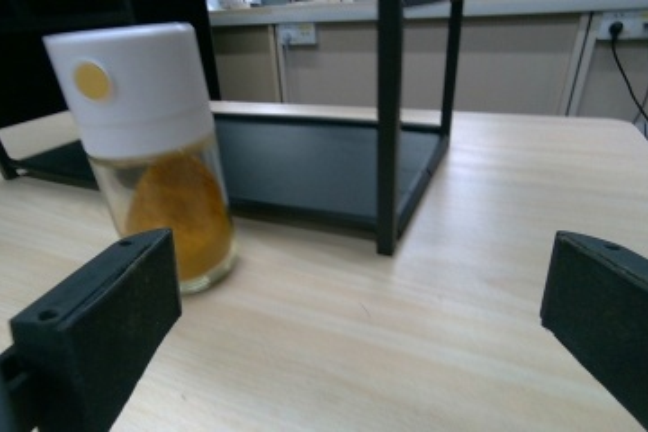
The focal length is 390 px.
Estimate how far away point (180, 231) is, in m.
0.232
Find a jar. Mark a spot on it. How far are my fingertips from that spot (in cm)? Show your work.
Where the fingertips would meet: at (352, 246), depth ≈ 11.2 cm
Jar: at (126, 67), depth ≈ 18.8 cm
Forward = object depth - fingertip depth = 18.8 - 11.2 = 7.6 cm
Right of the fingertips ≈ -10.3 cm
Down from the fingertips ≈ -8.1 cm
Straight-line distance = √(forward² + right² + down²) = √(7.6² + (-10.3)² + (-8.1)²) = 15.1 cm
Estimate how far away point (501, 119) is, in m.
0.544
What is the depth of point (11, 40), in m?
1.046
